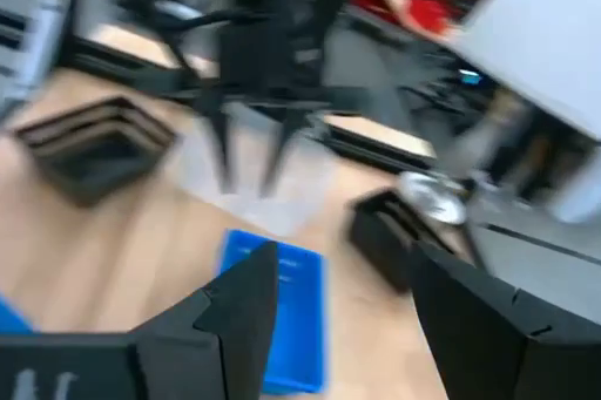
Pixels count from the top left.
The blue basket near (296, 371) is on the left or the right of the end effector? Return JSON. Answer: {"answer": "left"}
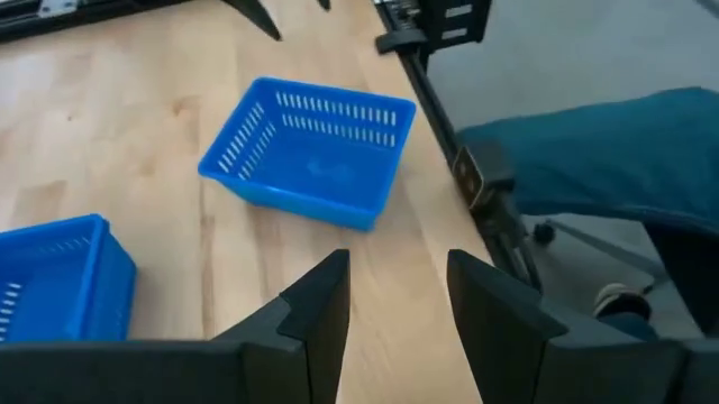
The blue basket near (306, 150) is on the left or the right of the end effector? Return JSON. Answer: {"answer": "left"}
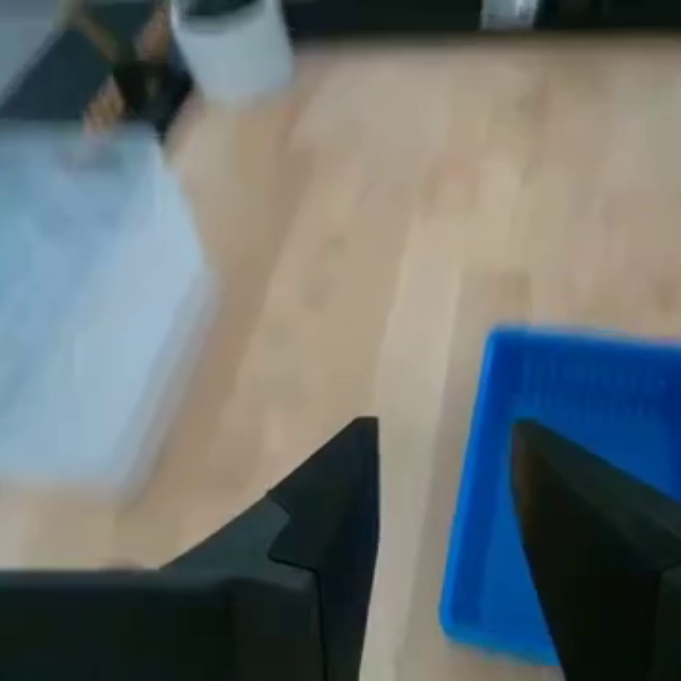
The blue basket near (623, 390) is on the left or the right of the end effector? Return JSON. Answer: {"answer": "right"}
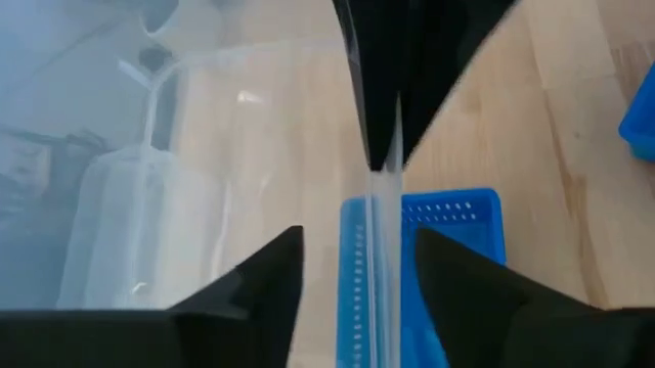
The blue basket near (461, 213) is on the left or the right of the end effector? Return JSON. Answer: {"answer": "right"}
